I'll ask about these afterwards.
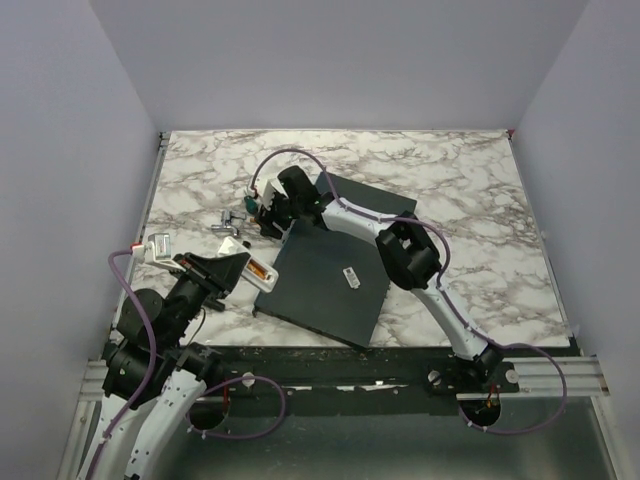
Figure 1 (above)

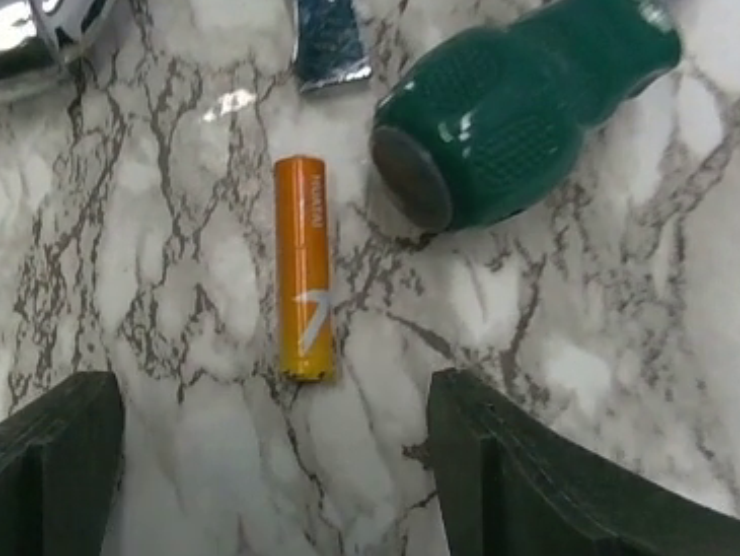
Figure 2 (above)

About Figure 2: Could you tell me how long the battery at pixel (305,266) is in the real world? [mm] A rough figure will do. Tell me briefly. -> 44 millimetres, roughly.
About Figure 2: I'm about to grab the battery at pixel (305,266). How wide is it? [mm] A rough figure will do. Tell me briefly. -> Best guess: 10 millimetres.
